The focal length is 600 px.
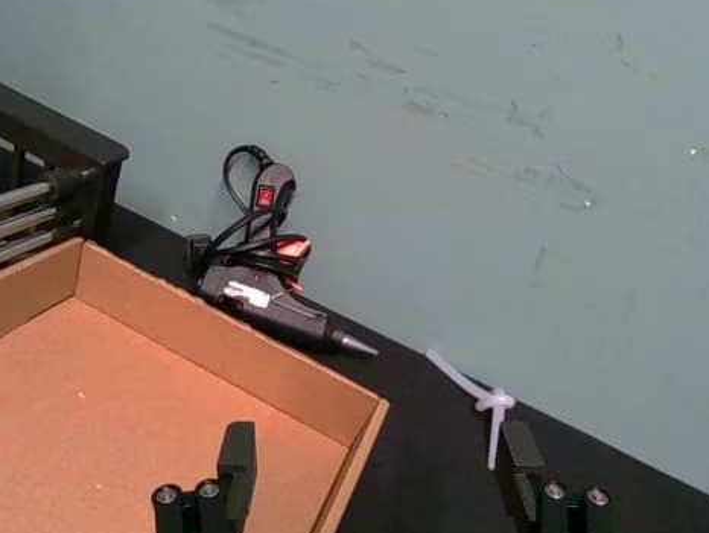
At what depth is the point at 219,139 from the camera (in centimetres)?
42.5

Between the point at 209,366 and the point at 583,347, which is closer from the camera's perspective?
the point at 209,366

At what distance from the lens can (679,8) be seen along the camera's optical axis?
0.31 metres

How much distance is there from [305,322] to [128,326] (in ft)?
0.35

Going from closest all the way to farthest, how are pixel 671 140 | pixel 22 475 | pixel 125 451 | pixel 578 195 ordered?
pixel 22 475 < pixel 125 451 < pixel 671 140 < pixel 578 195

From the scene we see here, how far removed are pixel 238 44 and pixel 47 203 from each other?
163 millimetres

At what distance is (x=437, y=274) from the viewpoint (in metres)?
0.41

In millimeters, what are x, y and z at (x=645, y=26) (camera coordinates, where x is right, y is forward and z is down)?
(157, 318, -129)

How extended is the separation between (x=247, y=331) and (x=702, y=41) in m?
0.29

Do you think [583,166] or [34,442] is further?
[583,166]

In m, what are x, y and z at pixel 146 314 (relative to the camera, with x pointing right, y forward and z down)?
(-0.120, 0.346, 0.028)

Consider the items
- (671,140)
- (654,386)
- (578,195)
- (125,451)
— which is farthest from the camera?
(654,386)

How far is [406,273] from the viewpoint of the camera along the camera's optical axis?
1.367 feet

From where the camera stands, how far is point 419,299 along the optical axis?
0.42m

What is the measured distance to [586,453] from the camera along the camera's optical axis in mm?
404

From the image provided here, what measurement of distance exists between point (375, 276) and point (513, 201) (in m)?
0.11

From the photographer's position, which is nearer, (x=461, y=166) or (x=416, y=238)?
(x=461, y=166)

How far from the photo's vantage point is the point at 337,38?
373 millimetres

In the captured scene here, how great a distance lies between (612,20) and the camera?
322mm

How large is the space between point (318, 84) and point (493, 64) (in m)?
0.11

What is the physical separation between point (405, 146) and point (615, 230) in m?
0.14

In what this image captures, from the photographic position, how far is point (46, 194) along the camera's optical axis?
30.7cm

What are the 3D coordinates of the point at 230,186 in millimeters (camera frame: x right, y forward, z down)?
(-89, 431, -58)
